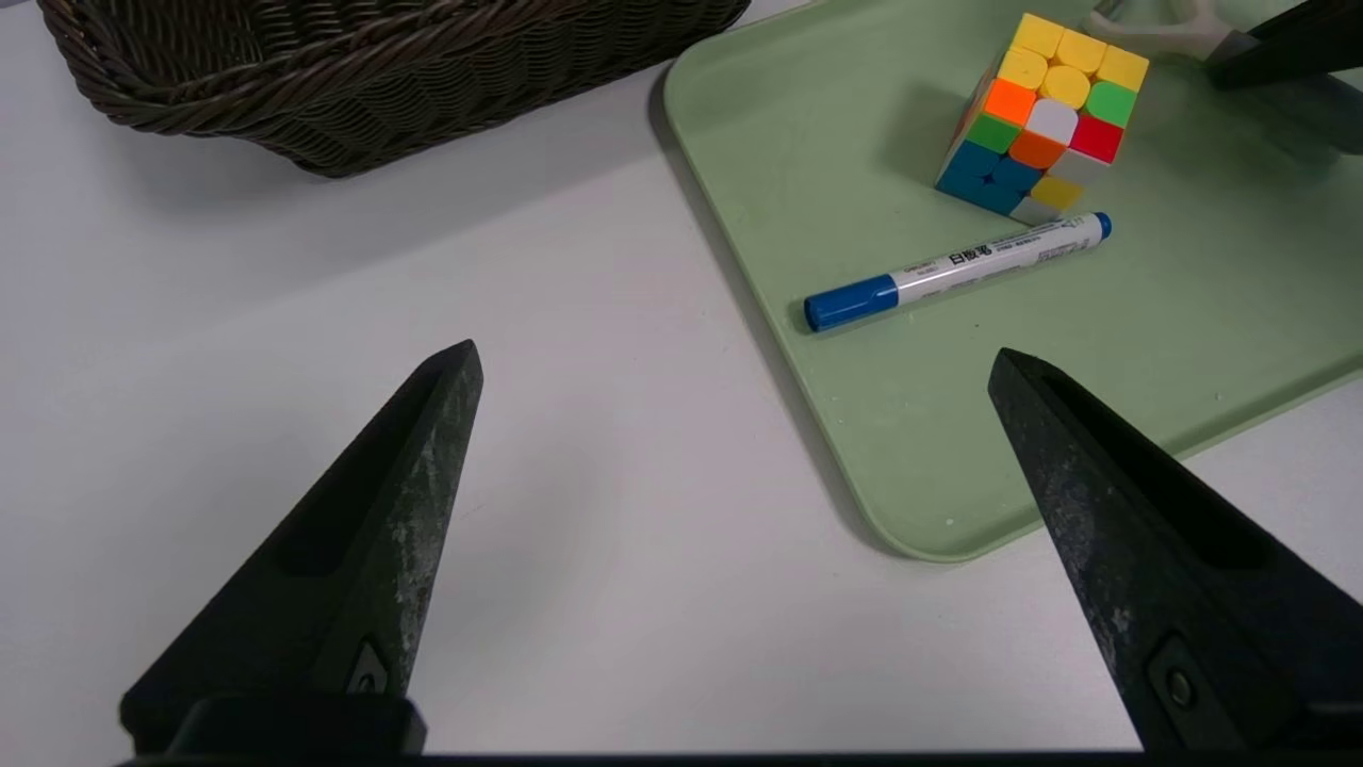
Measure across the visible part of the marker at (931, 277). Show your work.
Physical size ≈ 14.5 cm
Endpoints: (806, 316), (1110, 223)
Apparent size = sqrt((1110 - 806)^2 + (316 - 223)^2) = 318 px
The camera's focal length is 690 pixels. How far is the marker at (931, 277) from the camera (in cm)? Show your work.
Distance from the camera = focal length * physical size / apparent size = 690 * 14.5 / 318 = 31.5 cm
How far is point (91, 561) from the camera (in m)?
0.281
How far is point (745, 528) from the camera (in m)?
0.284
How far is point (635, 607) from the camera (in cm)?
27.6
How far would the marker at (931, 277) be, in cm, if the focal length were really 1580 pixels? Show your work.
Distance from the camera = focal length * physical size / apparent size = 1580 * 14.5 / 318 = 72.0 cm
